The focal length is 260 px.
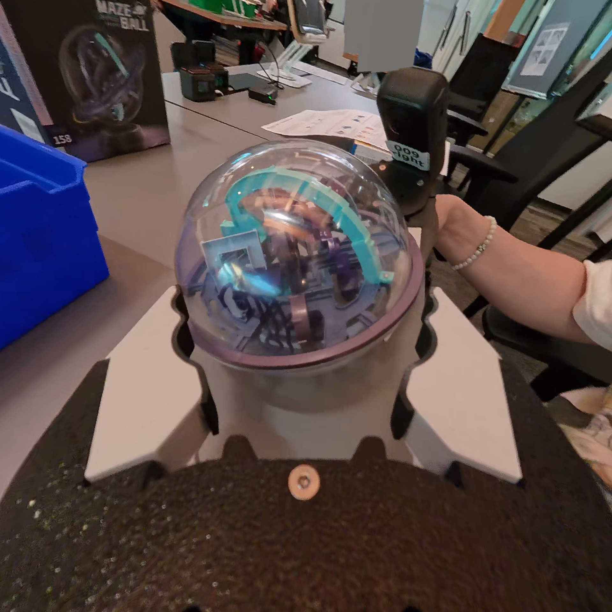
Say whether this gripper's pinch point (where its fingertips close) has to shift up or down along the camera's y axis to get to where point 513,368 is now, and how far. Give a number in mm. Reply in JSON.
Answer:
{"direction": "down", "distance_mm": 34}

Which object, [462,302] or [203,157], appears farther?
[462,302]

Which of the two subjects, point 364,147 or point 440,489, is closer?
point 440,489

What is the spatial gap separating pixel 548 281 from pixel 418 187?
0.665 ft

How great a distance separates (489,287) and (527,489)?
32.5 cm

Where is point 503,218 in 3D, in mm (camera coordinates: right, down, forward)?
(636, -281, 827)

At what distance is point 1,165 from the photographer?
19.5 cm

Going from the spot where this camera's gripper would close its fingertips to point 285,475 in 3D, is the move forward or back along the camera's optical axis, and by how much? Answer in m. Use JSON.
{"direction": "back", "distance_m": 0.102}

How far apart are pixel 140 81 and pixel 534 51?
4.962 ft

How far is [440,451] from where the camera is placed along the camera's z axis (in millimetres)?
60

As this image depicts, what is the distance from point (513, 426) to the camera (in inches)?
2.52

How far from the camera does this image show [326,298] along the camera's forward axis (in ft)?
0.35

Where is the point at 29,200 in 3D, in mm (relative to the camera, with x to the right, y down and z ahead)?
(-163, -62, 151)

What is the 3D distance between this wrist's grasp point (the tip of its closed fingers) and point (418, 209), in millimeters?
140

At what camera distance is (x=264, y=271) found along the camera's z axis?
107 millimetres

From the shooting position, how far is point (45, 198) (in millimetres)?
159

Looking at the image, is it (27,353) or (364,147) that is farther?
(364,147)

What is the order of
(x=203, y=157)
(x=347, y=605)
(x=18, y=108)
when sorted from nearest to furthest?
(x=347, y=605), (x=18, y=108), (x=203, y=157)

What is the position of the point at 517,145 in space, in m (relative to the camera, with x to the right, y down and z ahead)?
(0.784, -0.595, 0.952)

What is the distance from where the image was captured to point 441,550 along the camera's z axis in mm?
42

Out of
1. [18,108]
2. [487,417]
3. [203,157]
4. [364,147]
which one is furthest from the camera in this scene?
[364,147]

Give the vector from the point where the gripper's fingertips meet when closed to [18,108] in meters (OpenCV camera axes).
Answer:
(-0.329, -0.212, 0.141)

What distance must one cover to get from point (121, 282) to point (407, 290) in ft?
0.82

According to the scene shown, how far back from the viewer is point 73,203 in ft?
0.58

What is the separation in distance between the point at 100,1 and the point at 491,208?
3.469ft

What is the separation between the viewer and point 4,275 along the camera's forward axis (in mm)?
159

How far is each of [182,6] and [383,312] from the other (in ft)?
11.42
